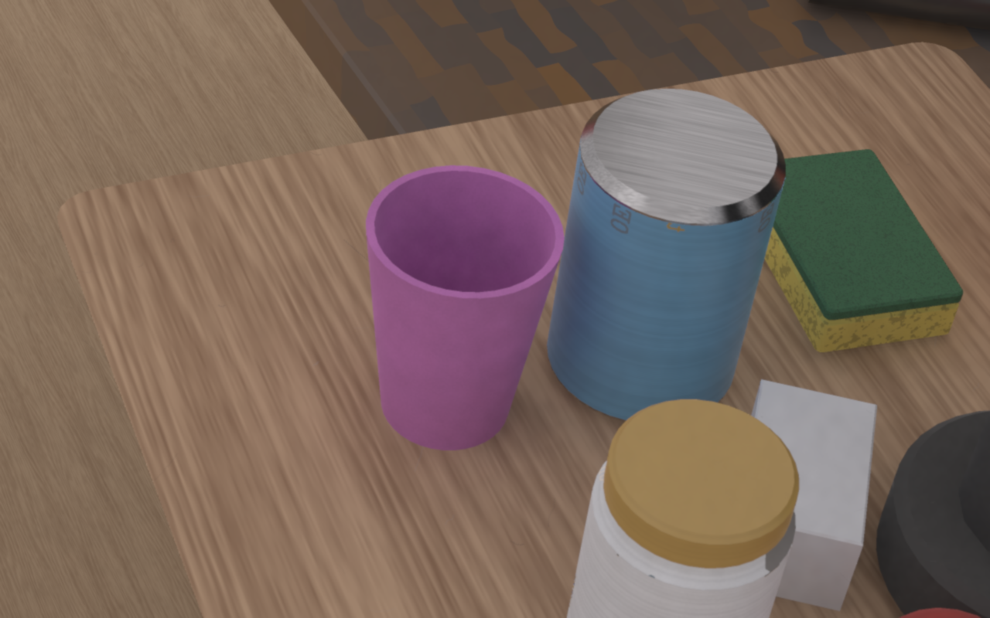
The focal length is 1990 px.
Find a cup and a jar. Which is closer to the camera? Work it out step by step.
Cup: pixel (454, 334), depth ~ 68.4 cm
Jar: pixel (687, 517), depth ~ 58.1 cm
Depths: 58.1 < 68.4
Answer: jar
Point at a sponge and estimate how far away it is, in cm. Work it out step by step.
Pixel: (856, 256)
Edges: (783, 291), (916, 218)
Span in the image = sqrt((916 - 783)**2 + (291 - 218)**2) = 152 px
Physical span ~ 6.5 cm
Distance from the camera = focal length * physical span / span in the image = 1990 * 6.5 / 152 = 85.1 cm
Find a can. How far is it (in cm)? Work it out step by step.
Pixel: (662, 250)
Edges: (564, 240), (760, 273)
Span in the image = sqrt((760 - 564)**2 + (273 - 240)**2) = 199 px
Physical span ~ 7.2 cm
Distance from the camera = focal length * physical span / span in the image = 1990 * 7.2 / 199 = 72.0 cm
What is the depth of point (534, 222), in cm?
71.4
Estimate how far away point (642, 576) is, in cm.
59.1
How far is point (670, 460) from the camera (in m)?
0.60
